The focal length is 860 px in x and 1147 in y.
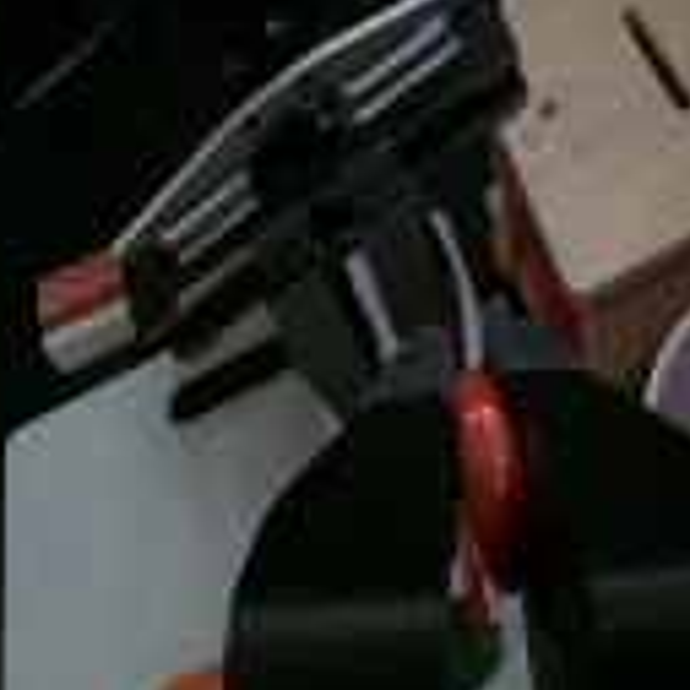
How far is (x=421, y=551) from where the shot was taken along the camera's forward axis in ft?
0.260

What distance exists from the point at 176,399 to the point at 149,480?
3.8 cm

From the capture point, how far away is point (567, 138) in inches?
13.14

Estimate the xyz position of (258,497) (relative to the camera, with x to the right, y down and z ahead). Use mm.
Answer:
(-44, 59, 461)

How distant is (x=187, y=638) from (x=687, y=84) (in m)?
0.301

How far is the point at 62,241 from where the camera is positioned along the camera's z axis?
1.984 ft

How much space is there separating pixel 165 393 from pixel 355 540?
0.443 metres

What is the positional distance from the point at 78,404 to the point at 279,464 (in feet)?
0.456

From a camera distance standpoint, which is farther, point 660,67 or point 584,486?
point 660,67

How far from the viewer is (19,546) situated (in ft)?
1.603

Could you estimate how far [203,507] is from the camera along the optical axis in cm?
46.8

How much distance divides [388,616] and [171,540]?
1.329 ft

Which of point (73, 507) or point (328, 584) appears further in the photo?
point (73, 507)

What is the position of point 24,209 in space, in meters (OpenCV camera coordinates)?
(-0.230, -0.074, 0.637)

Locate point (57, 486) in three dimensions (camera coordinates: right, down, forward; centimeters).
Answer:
(-15.9, 5.8, 50.3)

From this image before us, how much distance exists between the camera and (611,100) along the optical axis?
33.6cm

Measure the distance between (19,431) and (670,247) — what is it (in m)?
0.391

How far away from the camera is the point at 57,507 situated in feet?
1.622

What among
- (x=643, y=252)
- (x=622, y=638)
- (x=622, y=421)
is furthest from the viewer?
(x=643, y=252)

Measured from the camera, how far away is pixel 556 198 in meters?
0.323

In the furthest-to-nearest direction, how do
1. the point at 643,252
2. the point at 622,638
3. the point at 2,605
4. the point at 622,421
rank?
the point at 2,605
the point at 643,252
the point at 622,421
the point at 622,638

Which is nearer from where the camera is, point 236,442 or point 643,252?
point 643,252

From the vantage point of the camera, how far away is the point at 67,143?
0.656 metres
